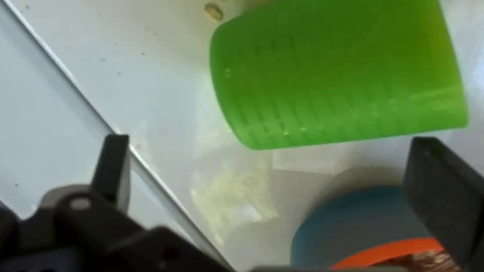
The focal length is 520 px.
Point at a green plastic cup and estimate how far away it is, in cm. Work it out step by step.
Position in the image: (335, 67)
Endpoints: (217, 98), (446, 28)
Size in pixels = sqrt((446 - 217)^2 + (98 - 28)^2) = 239 px
Real size ≈ 8.3 cm
Distance = focal length * real size / size in pixels = 520 * 8.3 / 239 = 18.1 cm
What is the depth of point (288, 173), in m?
0.295
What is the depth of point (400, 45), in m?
0.170
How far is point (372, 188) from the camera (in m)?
0.298
